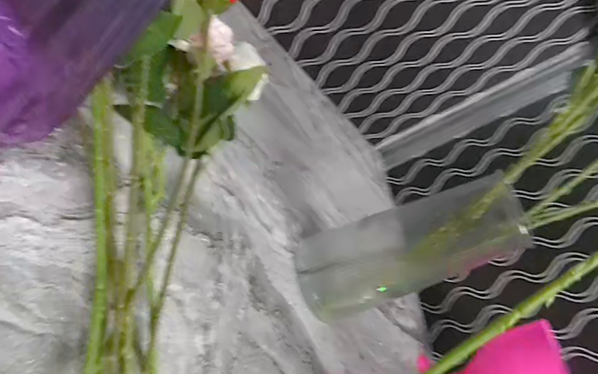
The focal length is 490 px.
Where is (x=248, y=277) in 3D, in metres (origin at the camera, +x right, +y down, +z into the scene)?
(-0.045, 0.072, 0.417)

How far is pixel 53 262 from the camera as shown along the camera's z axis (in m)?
0.251

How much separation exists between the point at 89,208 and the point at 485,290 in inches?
28.05

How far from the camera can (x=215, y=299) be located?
36.5cm

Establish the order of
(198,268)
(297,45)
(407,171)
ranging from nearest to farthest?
(198,268) → (297,45) → (407,171)

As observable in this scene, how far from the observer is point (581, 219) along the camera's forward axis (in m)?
0.805

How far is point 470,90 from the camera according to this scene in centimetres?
93.3

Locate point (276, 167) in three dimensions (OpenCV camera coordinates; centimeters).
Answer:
(-2.8, -2.0, 55.1)

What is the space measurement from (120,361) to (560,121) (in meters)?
0.394

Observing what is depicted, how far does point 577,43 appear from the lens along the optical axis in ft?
2.896

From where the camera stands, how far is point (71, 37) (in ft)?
0.669

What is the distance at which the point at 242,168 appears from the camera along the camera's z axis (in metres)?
0.479

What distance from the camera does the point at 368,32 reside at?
0.780 m

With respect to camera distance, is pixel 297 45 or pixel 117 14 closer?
pixel 117 14

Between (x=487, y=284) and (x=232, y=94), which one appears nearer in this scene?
(x=232, y=94)

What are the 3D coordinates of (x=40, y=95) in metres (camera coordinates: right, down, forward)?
(-0.122, -0.040, 0.219)

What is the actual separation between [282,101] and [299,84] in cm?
9.1

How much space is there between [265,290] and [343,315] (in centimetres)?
10.7

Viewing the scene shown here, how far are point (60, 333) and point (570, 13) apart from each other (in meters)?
0.851

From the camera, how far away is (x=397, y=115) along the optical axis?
0.944m

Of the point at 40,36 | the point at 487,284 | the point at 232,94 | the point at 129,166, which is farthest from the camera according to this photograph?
the point at 487,284

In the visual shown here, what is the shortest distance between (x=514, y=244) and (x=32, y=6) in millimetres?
395

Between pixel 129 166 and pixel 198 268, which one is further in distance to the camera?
pixel 198 268
